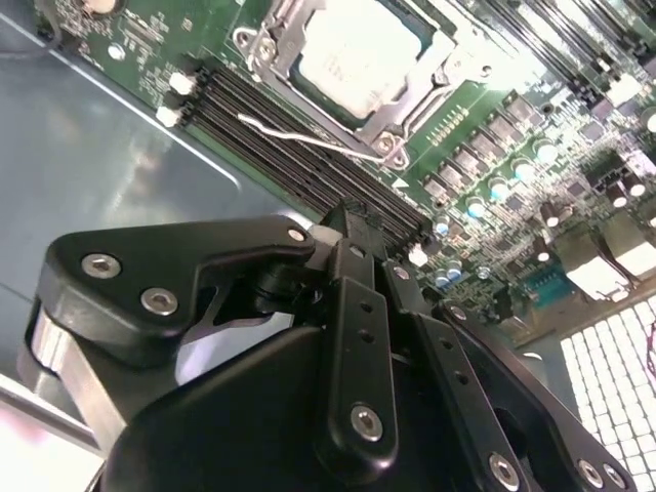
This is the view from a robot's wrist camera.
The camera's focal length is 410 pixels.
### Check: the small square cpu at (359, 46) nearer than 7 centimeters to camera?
No.

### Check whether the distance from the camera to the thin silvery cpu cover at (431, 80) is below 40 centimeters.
Yes.

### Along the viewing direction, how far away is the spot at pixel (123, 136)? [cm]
Roughly 20.0 centimeters.

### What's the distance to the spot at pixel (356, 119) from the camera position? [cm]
Roughly 19.3 centimeters.

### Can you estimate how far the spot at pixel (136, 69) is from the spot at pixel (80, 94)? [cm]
Roughly 3.0 centimeters.

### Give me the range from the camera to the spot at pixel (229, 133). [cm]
Roughly 21.6 centimeters.

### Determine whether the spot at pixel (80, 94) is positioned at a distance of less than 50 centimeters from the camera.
Yes.

